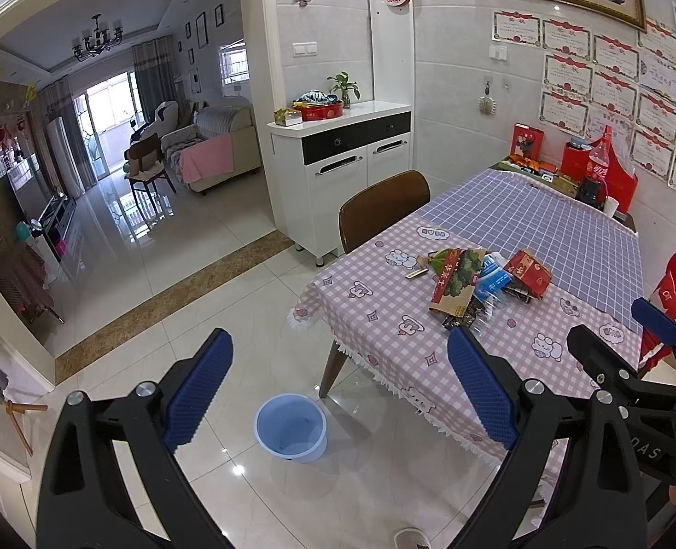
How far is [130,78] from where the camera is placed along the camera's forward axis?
3441mm

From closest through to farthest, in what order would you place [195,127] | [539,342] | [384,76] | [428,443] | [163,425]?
[163,425]
[539,342]
[428,443]
[384,76]
[195,127]

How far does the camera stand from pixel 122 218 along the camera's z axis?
8.557ft

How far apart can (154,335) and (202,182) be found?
5.980 feet

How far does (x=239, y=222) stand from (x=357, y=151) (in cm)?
125.1

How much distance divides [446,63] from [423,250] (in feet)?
4.403

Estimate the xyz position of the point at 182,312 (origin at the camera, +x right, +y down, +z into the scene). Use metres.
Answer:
(-0.954, 0.251, 1.557)

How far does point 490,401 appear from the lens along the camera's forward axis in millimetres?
81

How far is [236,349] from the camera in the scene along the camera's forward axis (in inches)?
53.87

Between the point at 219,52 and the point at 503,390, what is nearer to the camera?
the point at 503,390

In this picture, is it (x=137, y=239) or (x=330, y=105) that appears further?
(x=137, y=239)

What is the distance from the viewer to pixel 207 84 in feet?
10.304

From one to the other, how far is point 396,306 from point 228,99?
356.6cm

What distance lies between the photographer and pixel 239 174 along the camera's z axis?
112.49 inches

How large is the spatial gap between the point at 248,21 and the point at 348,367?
1.935 metres

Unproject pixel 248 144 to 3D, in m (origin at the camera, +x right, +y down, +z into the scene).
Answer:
(-0.977, -1.387, 2.737)

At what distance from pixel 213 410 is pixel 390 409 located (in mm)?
789

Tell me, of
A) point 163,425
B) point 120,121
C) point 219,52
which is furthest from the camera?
point 120,121

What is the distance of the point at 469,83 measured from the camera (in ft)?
4.024

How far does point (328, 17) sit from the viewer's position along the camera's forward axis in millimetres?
1175

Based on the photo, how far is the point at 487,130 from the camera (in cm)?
131.6

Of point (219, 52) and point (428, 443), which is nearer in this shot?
point (428, 443)

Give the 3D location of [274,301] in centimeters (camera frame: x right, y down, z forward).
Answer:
(-36.5, 15.8, 160.4)
